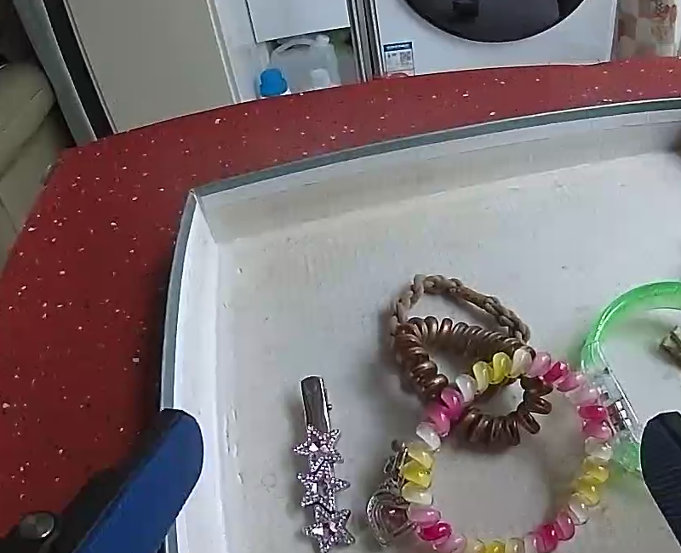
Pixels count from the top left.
Is the distance from the camera to the spot at (176, 14) greater than the distance to the spot at (48, 324)? Answer: yes
Would you say the spot at (495, 133) or the spot at (145, 36) is farther from the camera? Answer: The spot at (145, 36) is further away.
How far off is the spot at (21, 493) from whoever took this picture (centimetres)? Answer: The camera is 19.1cm from the spot at (21, 493).
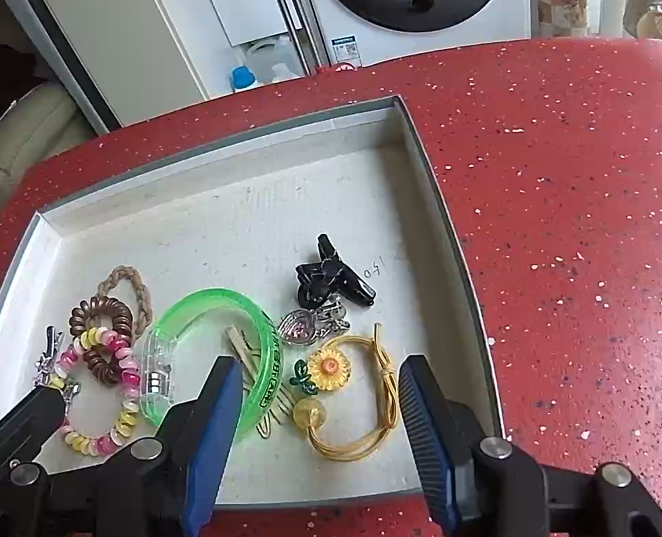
Is the distance from the camera to the spot at (552, 30) greater than the distance to the spot at (118, 139)? Answer: yes
Would you say the spot at (470, 85) or the spot at (417, 46) is farther from the camera? Answer: The spot at (417, 46) is further away.
How far off is the spot at (580, 350) from whoever took this picture (centimetres)? Answer: The camera is 16.1cm from the spot at (580, 350).
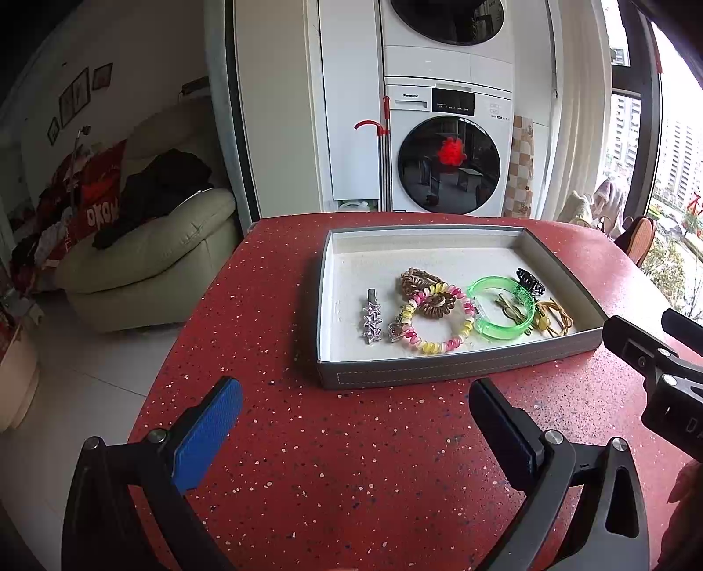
Is the distance from the camera to the spot at (424, 216) greater than the distance to the spot at (171, 436)? Answer: yes
Would you say the spot at (544, 137) or the spot at (494, 424) is farther from the camera? Answer: The spot at (544, 137) is further away.
How far off is the spot at (367, 196) from whoever took this picture (centimetres)? Answer: The camera is 125.4cm from the spot at (367, 196).
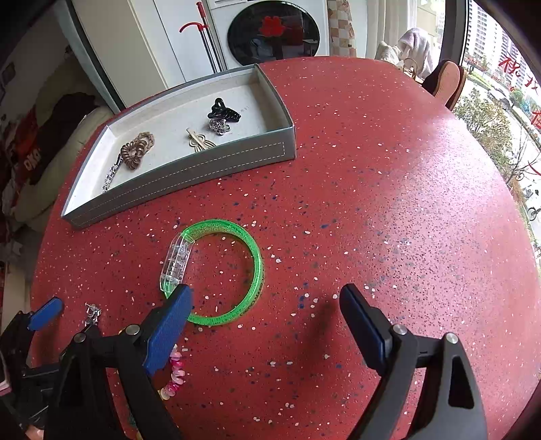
Is the distance from the camera to the spot at (372, 173) greater than the distance to the spot at (382, 346)? Answer: yes
Would you say the spot at (264, 157) or the spot at (383, 331) is farther from the camera? Answer: The spot at (264, 157) is further away.
How far off is the spot at (337, 272) from whoever took this picture (centimetres)? Answer: The camera is 13.1cm from the spot at (337, 272).
